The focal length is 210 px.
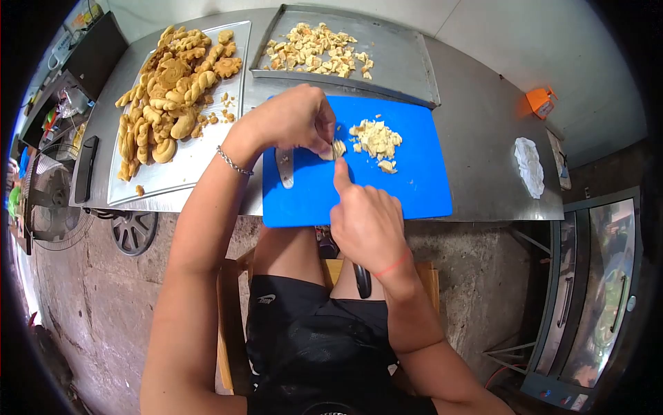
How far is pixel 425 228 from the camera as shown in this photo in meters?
1.23

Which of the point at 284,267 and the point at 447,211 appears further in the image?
the point at 284,267

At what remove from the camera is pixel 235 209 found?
10.69 inches

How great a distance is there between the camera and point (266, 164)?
32.3cm

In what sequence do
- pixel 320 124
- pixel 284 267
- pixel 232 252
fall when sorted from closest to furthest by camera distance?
pixel 320 124
pixel 284 267
pixel 232 252

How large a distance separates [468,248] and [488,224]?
288 mm

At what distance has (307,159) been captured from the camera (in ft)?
1.10

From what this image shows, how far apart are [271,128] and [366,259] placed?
18.6cm

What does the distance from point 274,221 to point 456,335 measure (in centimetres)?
162.6

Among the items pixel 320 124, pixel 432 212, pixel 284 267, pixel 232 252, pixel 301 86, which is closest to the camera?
pixel 301 86

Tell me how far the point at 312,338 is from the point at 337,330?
0.188 ft

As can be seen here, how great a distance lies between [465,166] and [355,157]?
0.871ft

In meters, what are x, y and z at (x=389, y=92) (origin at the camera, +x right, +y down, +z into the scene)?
(0.119, -0.239, 0.383)

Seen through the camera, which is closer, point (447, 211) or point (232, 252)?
point (447, 211)

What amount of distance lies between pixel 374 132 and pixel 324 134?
98 mm

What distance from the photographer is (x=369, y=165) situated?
13.86 inches

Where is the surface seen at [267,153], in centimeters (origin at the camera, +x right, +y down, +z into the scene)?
(-10.5, -8.9, 32.6)

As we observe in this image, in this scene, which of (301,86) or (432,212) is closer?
(301,86)

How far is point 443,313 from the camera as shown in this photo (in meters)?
1.19

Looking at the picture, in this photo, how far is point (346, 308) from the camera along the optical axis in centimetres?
48.2

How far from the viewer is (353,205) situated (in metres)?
0.24

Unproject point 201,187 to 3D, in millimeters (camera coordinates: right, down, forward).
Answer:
(-169, -27, 235)

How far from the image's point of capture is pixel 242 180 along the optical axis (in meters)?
0.25
